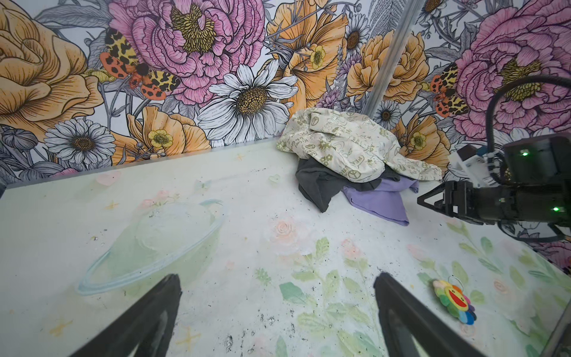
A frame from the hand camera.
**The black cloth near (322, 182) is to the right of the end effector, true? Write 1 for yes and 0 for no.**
1

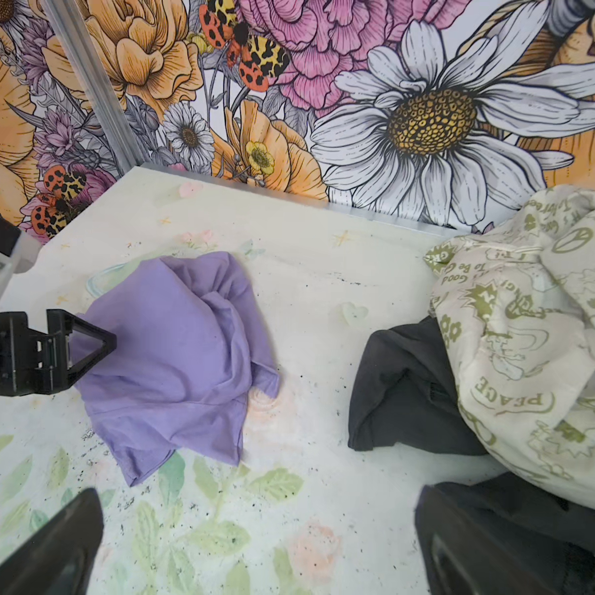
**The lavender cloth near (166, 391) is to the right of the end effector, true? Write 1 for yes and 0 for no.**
0

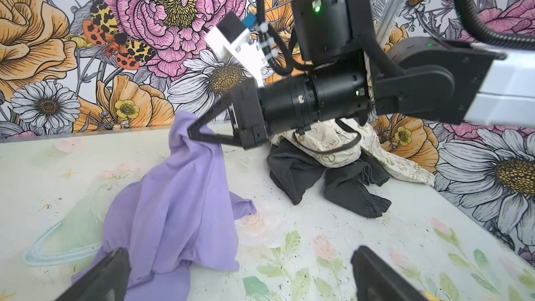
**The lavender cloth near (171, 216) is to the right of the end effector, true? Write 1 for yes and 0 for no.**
0

